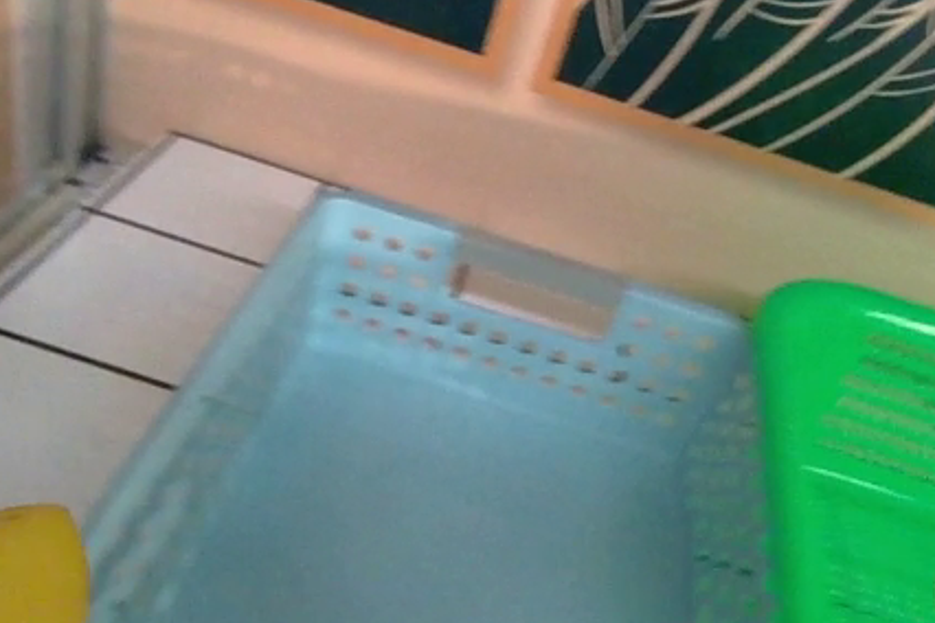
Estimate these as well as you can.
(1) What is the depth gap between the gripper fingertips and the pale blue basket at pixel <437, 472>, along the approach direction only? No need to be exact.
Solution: Approximately 9in.
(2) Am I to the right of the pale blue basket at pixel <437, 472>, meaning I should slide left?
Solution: Yes.
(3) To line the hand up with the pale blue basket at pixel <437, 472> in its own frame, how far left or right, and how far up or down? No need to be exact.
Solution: 1in left, then 7in down.
